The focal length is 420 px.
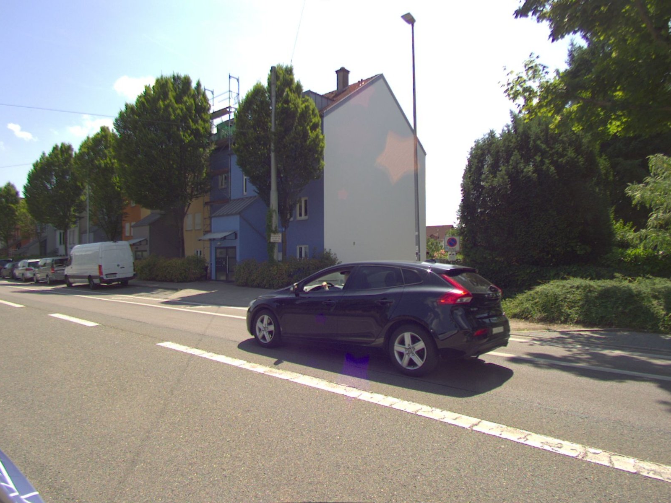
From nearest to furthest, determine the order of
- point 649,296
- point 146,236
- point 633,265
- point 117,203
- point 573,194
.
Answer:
1. point 649,296
2. point 633,265
3. point 573,194
4. point 146,236
5. point 117,203

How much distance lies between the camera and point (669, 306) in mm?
9183

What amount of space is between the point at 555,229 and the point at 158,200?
73.2 feet

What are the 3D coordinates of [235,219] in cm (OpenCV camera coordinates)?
(-580, -183, 2417)

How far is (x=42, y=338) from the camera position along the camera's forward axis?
7.74 m

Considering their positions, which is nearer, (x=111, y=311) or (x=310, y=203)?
(x=111, y=311)

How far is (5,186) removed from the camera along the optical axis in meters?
53.8

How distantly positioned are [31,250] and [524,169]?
55.2 meters

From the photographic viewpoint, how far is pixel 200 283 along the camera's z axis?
25.6 meters

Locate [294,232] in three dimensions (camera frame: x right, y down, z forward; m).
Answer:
(-2.46, -1.11, 24.60)

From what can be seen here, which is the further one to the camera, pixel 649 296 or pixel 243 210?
pixel 243 210

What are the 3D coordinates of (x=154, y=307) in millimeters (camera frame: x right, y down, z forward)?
(-6006, 1814, 13792)

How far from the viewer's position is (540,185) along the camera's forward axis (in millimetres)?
13670

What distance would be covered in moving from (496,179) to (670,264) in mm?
5412

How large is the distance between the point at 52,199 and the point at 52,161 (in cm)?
394

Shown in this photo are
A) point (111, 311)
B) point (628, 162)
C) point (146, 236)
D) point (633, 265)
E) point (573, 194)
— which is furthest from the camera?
point (146, 236)

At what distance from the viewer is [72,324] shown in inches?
369

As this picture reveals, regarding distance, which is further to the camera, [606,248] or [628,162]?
[628,162]

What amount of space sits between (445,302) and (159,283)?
82.6 ft

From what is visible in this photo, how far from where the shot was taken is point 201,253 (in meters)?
31.0

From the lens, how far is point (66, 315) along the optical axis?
35.6 feet

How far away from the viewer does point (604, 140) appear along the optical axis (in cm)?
1160

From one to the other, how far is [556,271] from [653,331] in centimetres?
537
